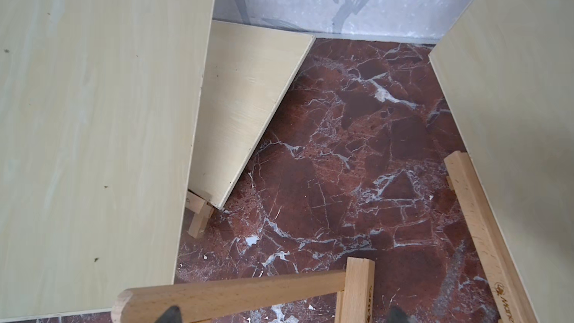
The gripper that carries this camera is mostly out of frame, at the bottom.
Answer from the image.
(1) How far am I from the narrow wooden strip near 510,297, measured at the fingertips (meters)? Just the number.
Solution: 0.261
(2) The board near 66,30: lateral and vertical shift needed to align the TCP (meters)?
Solution: 0.215 to the left, then 0.090 up
(3) How far ahead of your fingertips is the board near 66,30, counting only the way the gripper faces (meters)? Just the number.
Solution: 0.221
